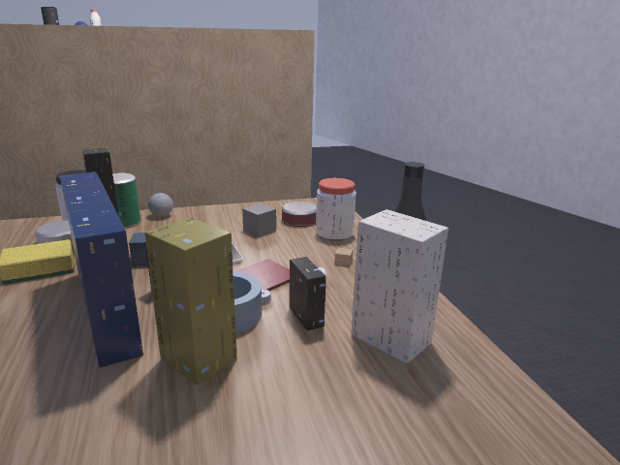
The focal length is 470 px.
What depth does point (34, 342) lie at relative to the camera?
663 mm

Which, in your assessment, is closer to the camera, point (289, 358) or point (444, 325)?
point (289, 358)

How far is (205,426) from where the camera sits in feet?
1.74

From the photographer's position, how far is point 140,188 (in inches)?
57.37

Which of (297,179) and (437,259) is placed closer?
(437,259)

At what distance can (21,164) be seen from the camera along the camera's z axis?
134.0 centimetres

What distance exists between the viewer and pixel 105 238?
1.839 feet

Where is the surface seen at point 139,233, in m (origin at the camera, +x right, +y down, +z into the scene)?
(-0.327, 0.003, 0.906)

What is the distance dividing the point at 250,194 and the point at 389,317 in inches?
39.52

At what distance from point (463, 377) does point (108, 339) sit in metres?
0.46

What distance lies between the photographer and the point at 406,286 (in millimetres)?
603

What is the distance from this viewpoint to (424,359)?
0.65 metres

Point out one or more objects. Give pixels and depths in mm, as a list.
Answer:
- sponge (36, 262): 820 mm
- jar (335, 208): 980 mm
- box (307, 293): 678 mm

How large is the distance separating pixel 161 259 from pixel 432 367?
1.246 feet

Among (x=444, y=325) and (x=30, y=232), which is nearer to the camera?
(x=444, y=325)

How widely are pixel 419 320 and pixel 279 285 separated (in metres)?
0.28

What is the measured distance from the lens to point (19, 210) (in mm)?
1386

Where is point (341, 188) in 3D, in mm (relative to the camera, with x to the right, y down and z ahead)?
(65, -91, 968)
